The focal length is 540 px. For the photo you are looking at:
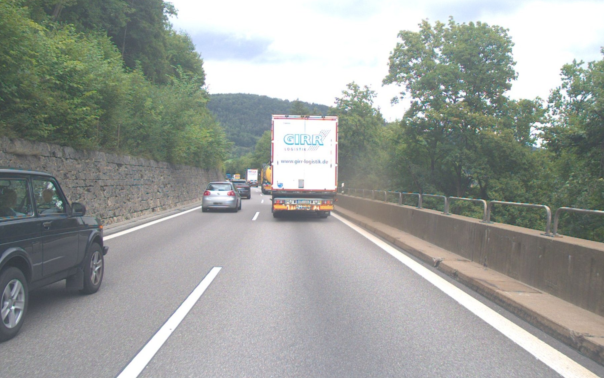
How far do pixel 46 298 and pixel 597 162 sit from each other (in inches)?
603

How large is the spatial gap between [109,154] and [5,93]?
285 inches

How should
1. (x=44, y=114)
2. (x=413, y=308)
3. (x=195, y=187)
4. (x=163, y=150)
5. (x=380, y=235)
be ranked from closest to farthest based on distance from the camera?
(x=413, y=308)
(x=44, y=114)
(x=380, y=235)
(x=163, y=150)
(x=195, y=187)

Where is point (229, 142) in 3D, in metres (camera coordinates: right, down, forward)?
(-8.38, -5.13, 62.19)

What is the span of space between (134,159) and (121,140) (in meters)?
1.11

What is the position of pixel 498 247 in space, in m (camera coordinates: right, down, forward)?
(3.31, 0.94, 9.03)

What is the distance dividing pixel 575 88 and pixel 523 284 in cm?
3499

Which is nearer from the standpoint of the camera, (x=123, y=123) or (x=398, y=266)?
(x=398, y=266)

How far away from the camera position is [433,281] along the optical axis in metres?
8.51

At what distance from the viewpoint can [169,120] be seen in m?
29.6

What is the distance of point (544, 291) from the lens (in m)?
7.13

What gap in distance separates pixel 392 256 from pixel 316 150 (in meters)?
9.08

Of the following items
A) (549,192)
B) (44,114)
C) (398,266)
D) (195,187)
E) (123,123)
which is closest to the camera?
(398,266)

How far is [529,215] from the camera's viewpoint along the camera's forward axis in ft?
92.3

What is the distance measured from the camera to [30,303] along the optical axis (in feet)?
21.9

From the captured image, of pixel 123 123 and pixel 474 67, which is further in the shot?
pixel 474 67

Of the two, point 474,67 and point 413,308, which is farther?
point 474,67

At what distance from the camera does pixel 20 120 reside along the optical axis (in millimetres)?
12746

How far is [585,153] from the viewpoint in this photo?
51.4ft

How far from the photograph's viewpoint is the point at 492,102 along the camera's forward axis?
3098cm

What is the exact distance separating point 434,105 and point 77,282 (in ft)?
86.9

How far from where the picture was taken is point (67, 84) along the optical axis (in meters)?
15.2

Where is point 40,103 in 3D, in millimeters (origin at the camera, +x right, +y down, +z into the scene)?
(-6520, -2029, 13460)
